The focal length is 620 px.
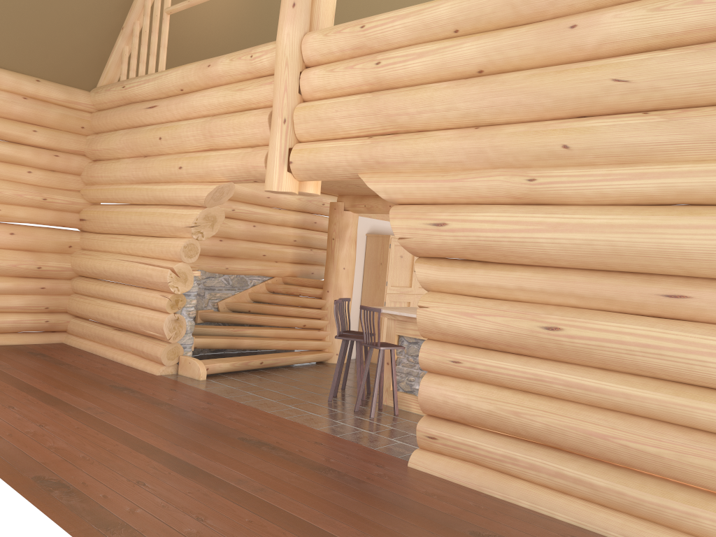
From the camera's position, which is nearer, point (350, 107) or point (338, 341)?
point (350, 107)

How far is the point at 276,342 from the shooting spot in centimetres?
1038

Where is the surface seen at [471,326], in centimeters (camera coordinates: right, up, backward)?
(100, -51, -546)

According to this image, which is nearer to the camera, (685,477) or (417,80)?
(685,477)

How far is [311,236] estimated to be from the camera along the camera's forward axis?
12.4 metres

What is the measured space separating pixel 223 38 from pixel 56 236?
183 inches

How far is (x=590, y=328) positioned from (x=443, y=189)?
1.87m

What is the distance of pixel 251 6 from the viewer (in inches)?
445

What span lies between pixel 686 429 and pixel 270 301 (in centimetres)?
811

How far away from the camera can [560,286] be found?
16.6ft

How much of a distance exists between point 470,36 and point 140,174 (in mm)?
5746

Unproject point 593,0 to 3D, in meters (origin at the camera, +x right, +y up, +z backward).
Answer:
(1.92, 2.18, -5.05)

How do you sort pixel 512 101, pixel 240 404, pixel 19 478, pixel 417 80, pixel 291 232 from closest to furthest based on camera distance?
pixel 19 478
pixel 512 101
pixel 417 80
pixel 240 404
pixel 291 232

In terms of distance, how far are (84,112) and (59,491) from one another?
8059mm

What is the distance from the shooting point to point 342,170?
22.0 feet

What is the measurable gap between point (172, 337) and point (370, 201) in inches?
160

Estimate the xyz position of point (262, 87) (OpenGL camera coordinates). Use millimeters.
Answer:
(-1183, 2241, -7687)

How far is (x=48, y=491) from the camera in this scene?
4.48 meters

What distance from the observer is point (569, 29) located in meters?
5.11

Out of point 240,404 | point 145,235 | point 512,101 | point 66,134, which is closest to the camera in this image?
point 512,101

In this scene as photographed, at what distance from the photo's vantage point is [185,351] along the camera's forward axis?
9131 mm

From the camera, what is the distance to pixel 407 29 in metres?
6.23

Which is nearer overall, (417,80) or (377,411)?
(417,80)
